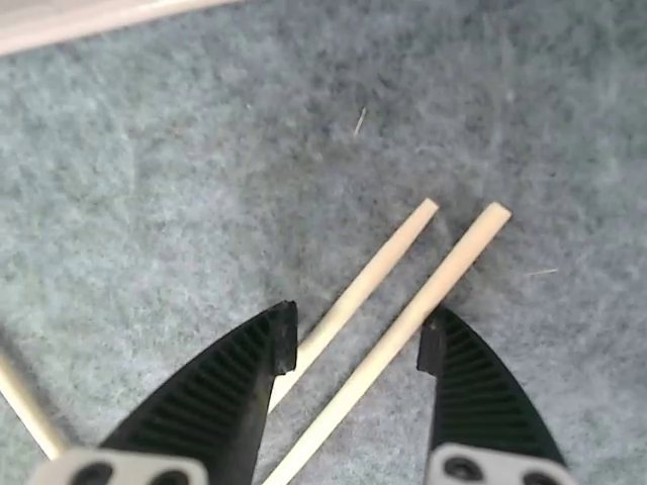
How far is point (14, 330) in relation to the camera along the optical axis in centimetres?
16.2

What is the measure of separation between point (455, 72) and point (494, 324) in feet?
0.230

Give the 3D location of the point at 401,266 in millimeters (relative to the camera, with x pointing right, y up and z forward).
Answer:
(24, -8, 131)

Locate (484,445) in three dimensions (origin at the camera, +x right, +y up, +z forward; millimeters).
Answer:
(29, -36, 81)

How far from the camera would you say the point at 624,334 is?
12.7 cm

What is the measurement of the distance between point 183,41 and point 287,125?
3.4cm

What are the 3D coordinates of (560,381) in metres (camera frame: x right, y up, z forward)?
(0.071, -0.042, 0.135)

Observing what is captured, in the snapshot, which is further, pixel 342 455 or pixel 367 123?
pixel 342 455

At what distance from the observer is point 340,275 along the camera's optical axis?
0.135 m

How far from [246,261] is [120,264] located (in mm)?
41

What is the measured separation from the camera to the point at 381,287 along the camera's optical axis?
13.4 cm

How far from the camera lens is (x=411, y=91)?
0.377 ft

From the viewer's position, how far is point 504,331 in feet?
0.433

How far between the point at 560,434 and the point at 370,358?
2.46 inches

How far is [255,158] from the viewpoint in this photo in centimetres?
12.7

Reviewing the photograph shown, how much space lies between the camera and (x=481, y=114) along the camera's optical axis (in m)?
0.114

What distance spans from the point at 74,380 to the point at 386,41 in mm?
153

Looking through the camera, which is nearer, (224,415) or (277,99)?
(224,415)

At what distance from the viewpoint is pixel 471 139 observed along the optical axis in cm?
11.6

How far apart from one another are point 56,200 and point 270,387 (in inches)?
3.46

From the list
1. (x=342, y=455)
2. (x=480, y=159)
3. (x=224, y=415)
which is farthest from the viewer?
(x=342, y=455)

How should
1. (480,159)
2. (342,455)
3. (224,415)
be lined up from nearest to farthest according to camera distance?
(224,415)
(480,159)
(342,455)
